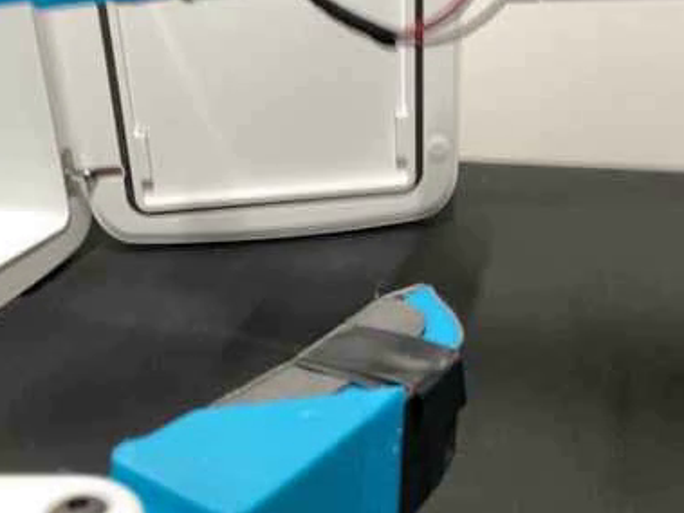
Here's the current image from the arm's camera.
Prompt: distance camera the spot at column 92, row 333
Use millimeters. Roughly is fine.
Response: 468 mm

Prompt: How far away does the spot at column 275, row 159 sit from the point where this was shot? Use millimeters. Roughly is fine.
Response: 574 mm

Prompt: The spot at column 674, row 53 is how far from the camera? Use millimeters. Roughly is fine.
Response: 675 mm

